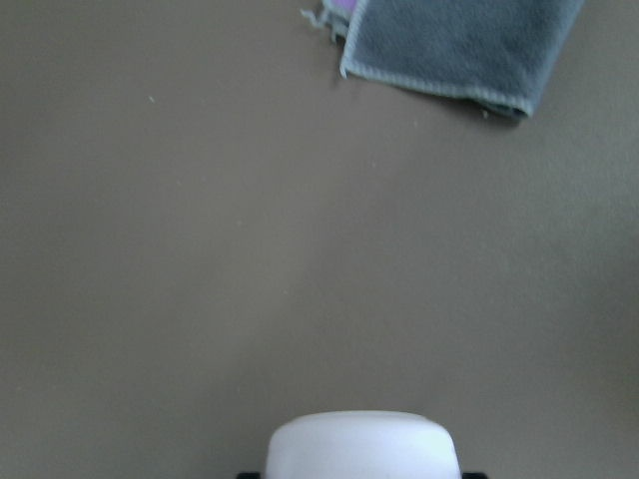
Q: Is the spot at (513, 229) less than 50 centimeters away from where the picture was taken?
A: yes
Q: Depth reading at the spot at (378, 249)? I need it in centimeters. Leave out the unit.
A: 24.8
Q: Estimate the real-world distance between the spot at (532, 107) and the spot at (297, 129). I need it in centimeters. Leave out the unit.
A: 12.5
